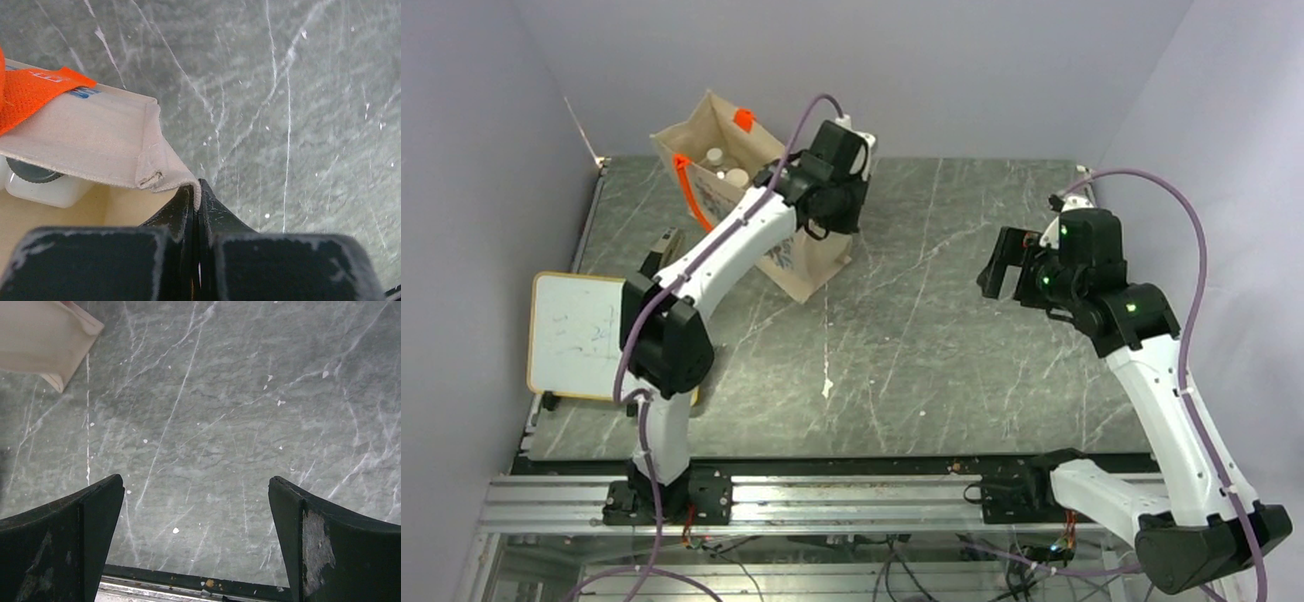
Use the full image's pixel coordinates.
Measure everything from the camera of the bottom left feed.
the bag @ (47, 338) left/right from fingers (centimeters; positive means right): -26.4
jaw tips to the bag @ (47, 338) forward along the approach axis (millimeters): 322
